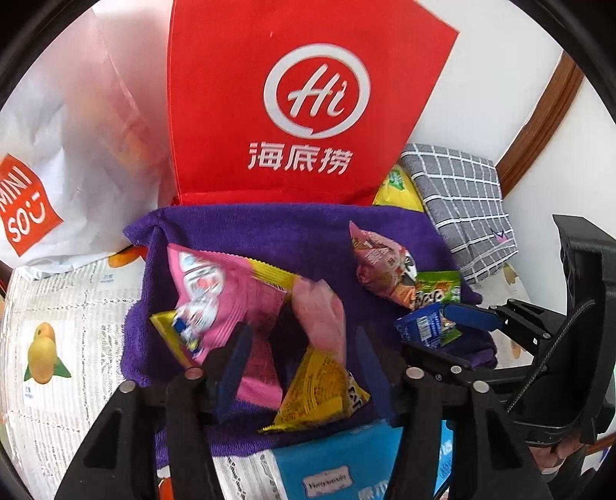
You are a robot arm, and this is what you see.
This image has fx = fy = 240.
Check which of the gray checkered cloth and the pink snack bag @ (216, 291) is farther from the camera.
the gray checkered cloth
